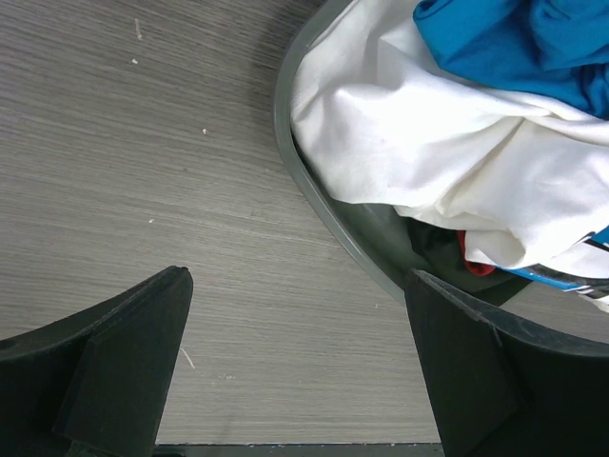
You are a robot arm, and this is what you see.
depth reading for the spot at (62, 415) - 70 mm
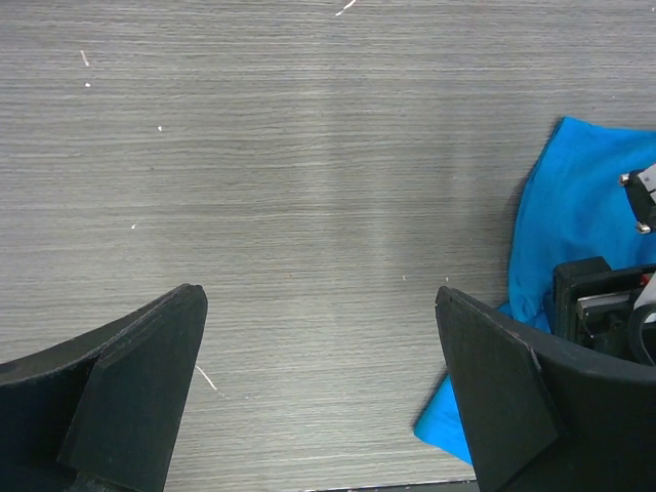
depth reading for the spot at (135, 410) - 96 mm
